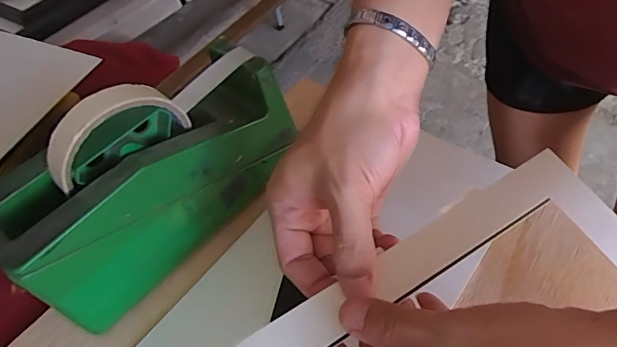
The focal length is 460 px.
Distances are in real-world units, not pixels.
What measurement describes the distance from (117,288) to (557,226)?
29.5 centimetres

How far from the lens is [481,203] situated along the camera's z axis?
0.898 feet

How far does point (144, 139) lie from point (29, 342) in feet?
0.520

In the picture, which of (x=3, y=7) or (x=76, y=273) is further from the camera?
(x=3, y=7)

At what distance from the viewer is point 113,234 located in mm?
287

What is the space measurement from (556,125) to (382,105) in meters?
0.392

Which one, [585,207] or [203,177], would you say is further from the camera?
[203,177]

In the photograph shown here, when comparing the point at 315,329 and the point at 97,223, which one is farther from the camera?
the point at 97,223

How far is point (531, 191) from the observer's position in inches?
10.77

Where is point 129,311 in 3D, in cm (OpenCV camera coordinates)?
(-11.9, 9.2, 32.6)

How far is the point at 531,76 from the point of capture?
1.558 feet

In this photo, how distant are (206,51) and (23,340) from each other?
1.003ft

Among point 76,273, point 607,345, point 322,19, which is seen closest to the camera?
point 607,345

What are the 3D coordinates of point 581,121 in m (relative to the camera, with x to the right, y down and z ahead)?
(0.337, -0.064, 0.541)

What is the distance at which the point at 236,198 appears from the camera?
13.79 inches

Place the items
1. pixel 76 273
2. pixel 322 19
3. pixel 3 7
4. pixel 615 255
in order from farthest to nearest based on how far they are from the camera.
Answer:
1. pixel 322 19
2. pixel 3 7
3. pixel 76 273
4. pixel 615 255

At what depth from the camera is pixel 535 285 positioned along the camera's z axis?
290 mm

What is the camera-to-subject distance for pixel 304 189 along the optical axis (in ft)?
0.842

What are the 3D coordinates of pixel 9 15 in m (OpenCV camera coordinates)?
(-0.435, -0.233, 0.714)

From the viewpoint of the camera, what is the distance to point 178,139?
311 millimetres

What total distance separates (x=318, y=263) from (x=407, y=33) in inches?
5.62

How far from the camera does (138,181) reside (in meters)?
0.286

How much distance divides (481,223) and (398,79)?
9.8 cm
